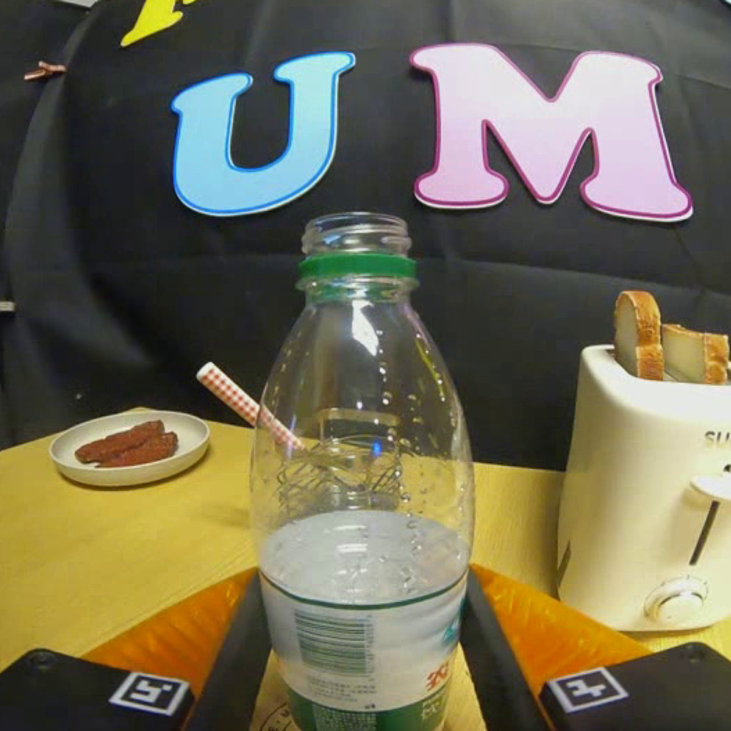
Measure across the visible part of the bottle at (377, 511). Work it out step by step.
Real size ≈ 5.5 cm
Opposite edges: (252, 509), (474, 513)
Size in pixels = √((474 − 252)² + (513 − 509)²) = 222 px
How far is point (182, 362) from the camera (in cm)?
72.4
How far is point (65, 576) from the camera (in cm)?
24.9
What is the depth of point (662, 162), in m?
0.384
